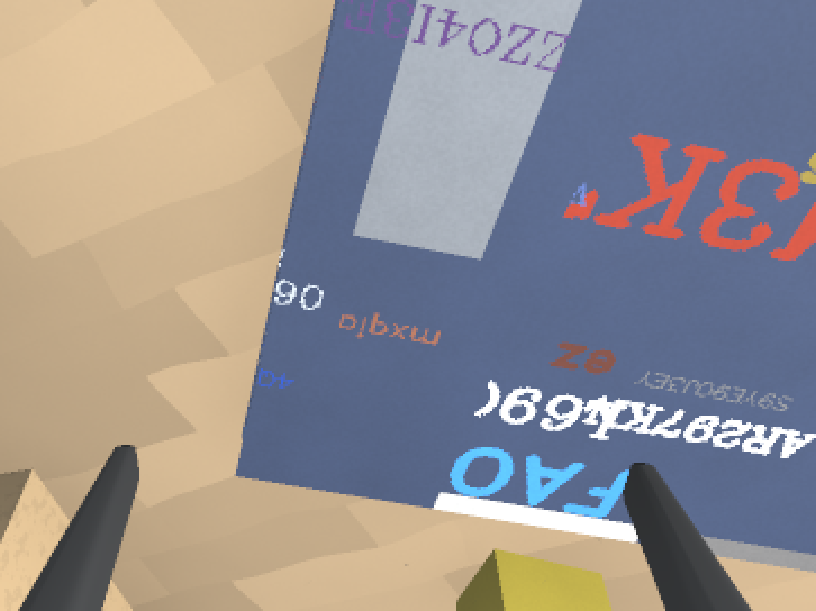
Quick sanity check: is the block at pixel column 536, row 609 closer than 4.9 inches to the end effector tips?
Yes
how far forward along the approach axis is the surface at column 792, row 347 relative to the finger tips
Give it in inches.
0.4 inches
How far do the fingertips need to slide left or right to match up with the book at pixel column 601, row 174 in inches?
1.2 inches to the right
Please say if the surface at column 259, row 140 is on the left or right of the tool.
Left
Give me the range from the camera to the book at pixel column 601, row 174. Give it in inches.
4.7 inches
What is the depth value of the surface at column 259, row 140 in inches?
5.2 inches
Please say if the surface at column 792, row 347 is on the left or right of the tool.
Right
